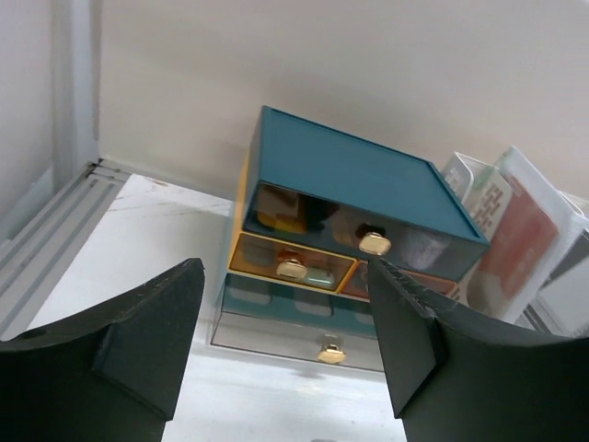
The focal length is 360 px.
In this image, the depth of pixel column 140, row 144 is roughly 0.71 m.
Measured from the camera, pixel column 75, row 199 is 0.62 m away.
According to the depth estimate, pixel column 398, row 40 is 0.60 m from the camera.
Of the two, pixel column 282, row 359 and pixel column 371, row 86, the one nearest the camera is pixel column 282, row 359.
